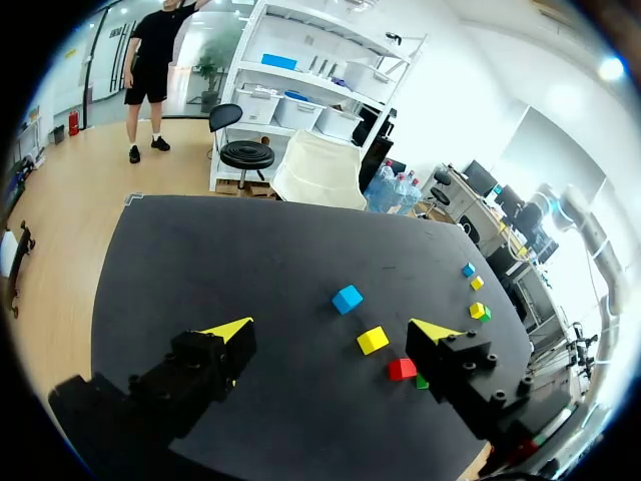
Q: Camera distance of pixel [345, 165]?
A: About 133.4 cm
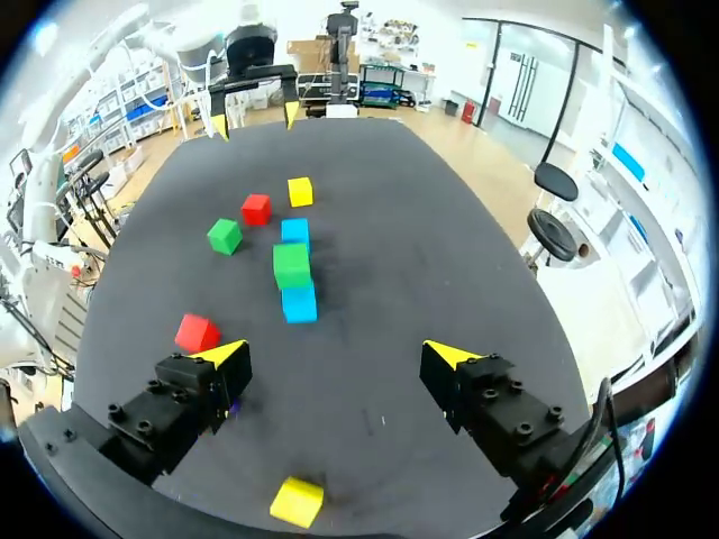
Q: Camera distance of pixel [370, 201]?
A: About 34.7 cm
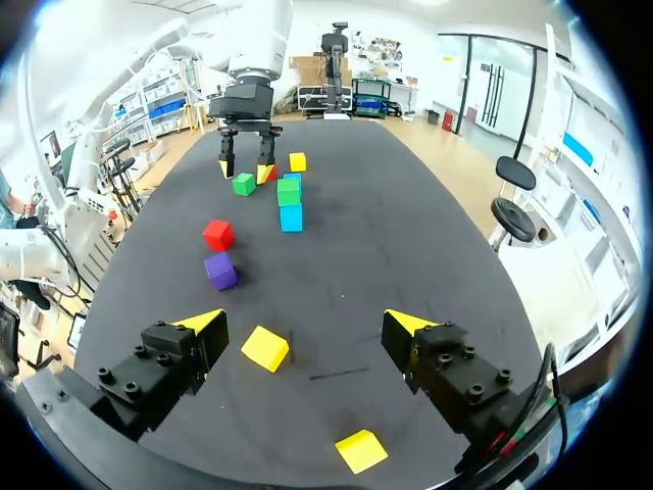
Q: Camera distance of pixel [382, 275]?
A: About 25.4 cm
